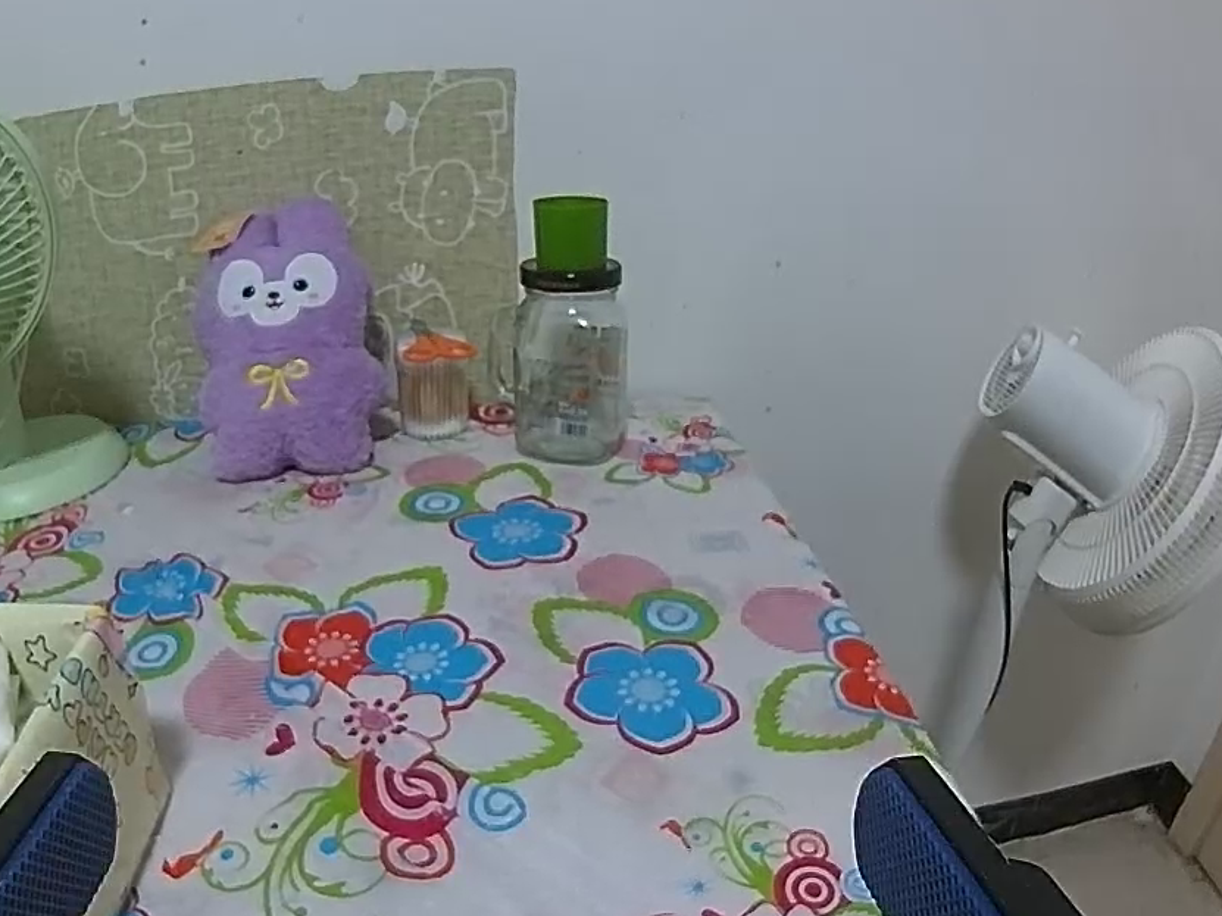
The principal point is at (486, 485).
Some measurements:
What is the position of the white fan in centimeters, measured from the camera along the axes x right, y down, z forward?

56.7, -4.6, 59.9

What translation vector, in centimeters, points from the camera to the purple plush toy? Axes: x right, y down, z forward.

-14.9, -15.4, 64.9

